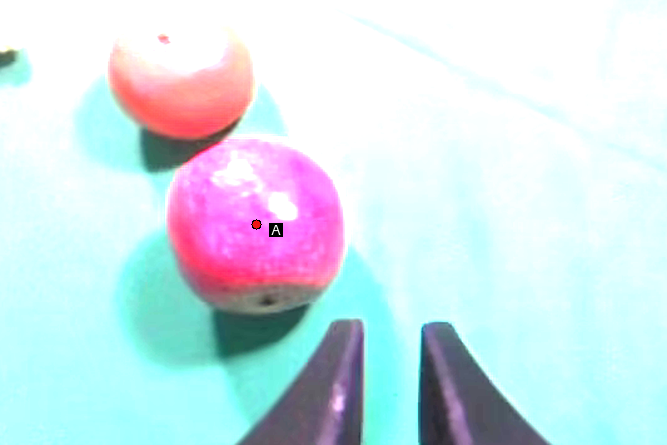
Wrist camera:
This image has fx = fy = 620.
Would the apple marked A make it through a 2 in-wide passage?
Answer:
No.
